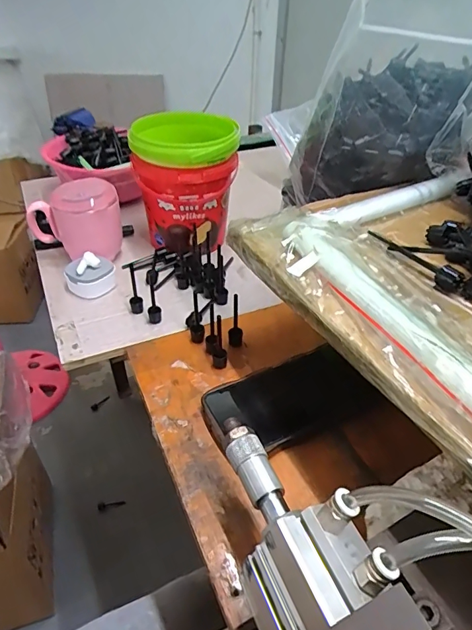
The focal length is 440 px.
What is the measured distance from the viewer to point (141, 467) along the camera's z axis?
42.89 inches

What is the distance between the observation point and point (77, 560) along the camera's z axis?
98.3 cm

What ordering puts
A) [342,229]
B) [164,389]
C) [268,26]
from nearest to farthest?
[342,229]
[164,389]
[268,26]

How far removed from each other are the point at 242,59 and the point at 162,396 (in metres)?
1.410

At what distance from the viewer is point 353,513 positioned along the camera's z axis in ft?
0.721

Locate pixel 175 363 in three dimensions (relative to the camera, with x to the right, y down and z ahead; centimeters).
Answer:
(-6.0, 4.8, 43.6)

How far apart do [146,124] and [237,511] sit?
45.6cm

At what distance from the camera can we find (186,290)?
528 mm

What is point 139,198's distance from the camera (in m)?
0.690

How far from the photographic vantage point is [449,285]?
30.6 cm

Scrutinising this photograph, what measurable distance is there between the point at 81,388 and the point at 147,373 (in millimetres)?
967

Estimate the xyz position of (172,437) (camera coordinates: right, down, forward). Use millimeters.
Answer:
(-54, 104, 373)

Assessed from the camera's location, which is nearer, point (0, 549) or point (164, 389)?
point (164, 389)

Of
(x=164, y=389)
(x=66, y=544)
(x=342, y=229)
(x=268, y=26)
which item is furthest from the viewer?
(x=268, y=26)

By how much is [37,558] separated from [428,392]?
871mm

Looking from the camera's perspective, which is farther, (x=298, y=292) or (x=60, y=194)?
(x=60, y=194)

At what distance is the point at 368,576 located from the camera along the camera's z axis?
0.201 meters

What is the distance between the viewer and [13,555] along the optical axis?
0.741 m

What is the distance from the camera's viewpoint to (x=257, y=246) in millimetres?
358

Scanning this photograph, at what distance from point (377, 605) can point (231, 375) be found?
255 mm

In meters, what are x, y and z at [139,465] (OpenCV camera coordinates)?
(-0.241, 0.376, 1.094)

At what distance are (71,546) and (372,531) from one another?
1.005 m

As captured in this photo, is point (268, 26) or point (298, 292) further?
point (268, 26)
